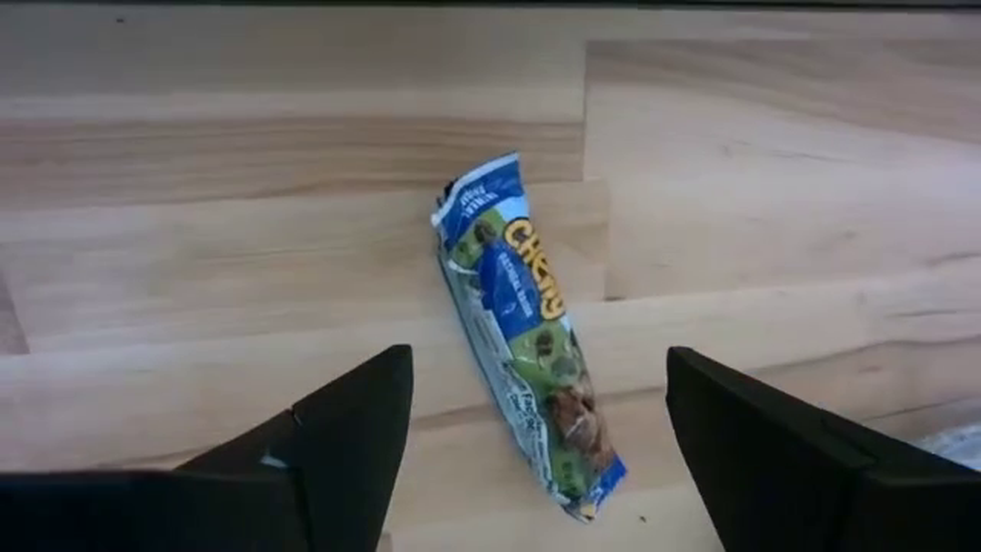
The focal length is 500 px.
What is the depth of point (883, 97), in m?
0.18
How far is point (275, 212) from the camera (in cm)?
15.3
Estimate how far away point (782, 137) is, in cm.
17.5
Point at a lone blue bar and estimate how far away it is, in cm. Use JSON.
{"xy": [528, 325], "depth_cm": 15.2}
